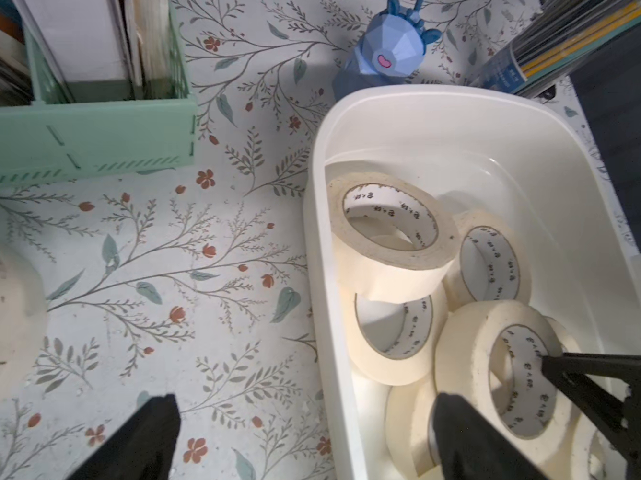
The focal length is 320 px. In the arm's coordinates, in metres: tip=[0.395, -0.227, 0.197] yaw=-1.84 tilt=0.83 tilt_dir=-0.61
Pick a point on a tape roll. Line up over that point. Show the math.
Tape roll: pixel (396, 276)
Spot straight below the gripper: (224, 362)
Offset right in the picture ≈ 0.112 m
Offset up in the picture ≈ 0.058 m
Picture right, in the arm's axes = (cos(yaw), sin(yaw)) = (cos(-1.84), sin(-1.84)) = (-0.266, -0.964)
Picture up, in the arm's axes = (-sin(yaw), cos(yaw)) = (0.964, -0.266)
Move = offset right * picture right + offset up * picture up = 0.112 * (-0.266, -0.964) + 0.058 * (0.964, -0.266) = (0.026, -0.123) m
New position = tip + move = (0.395, -0.227) + (0.026, -0.123) = (0.421, -0.350) m
Length of the move = sqrt(0.026^2 + (-0.123)^2) = 0.126 m
Already lined up (within 0.02 m)? 0.126 >= 0.02, so no
